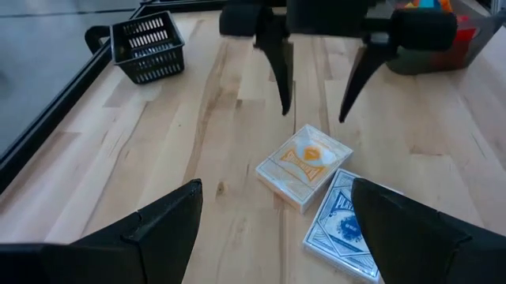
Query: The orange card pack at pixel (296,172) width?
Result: 6.5 centimetres.
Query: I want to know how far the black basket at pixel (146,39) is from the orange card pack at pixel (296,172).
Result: 41.5 centimetres.
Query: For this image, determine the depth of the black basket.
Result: 49.8 centimetres.
